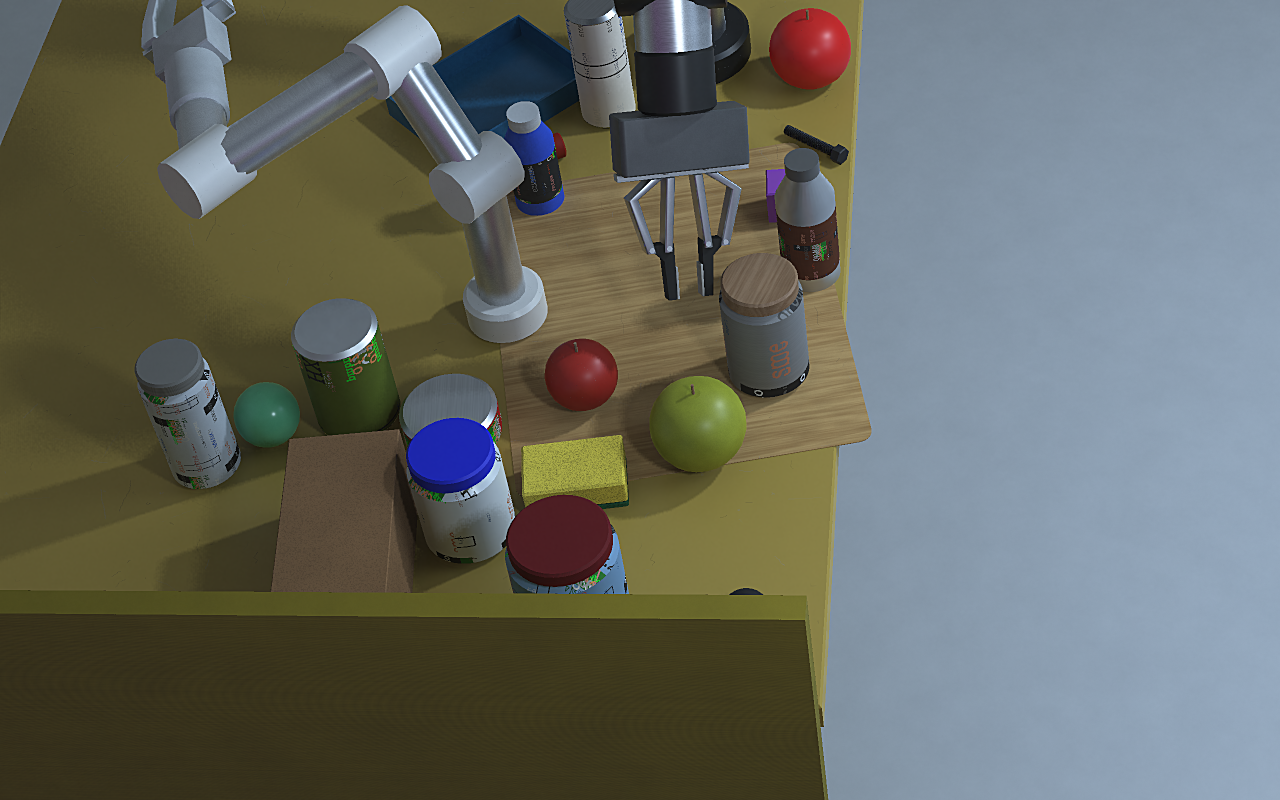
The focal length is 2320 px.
From where this photo was taken, how far away is the can at (599, 60)? Answer in a sentence. -> The distance from the camera to the can at (599, 60) is 7.2 ft.
Need depth of the jar at (764, 325) from the camera. Answer in a sentence. -> The estimated depth of the jar at (764, 325) from the camera is 6.3 ft.
From where this photo was taken, how far away is the sponge at (577, 471)? Answer in a sentence. -> The camera is separated from the sponge at (577, 471) by 6.3 ft.
what's the real distance the surface at (316, 381) to the surface at (182, 192)
Answer in a sentence. -> The Euclidean distance from the surface at (316, 381) to the surface at (182, 192) measures 0.6 ft.
Quick one: the surface at (1123, 78) or the surface at (39, 637), which is farther out from the camera? Answer in a sentence. -> For the surface at (39, 637) versus the surface at (1123, 78), the deeper object is the surface at (1123, 78).
Estimate the camera's range to the surface at (499, 308). Answer in a sentence. -> Seen from the camera, the surface at (499, 308) lies at a depth of 6.7 ft.
What's the distance to the surface at (316, 381) from the camera position? Answer in a sentence. -> The depth of the surface at (316, 381) is 6.4 ft.
